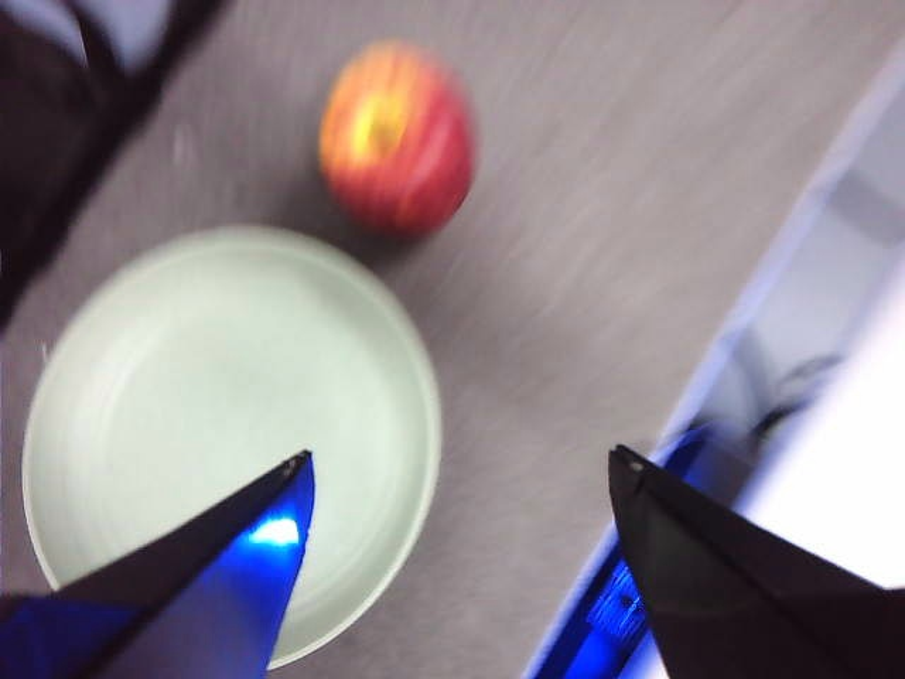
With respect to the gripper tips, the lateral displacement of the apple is 26 millimetres left.
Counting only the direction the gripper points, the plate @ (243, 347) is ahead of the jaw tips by 184 millimetres.
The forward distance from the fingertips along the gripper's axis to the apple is 157 millimetres.
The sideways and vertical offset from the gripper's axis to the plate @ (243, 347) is 109 millimetres left and 44 millimetres down.
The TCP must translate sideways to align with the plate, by 109 millimetres left.
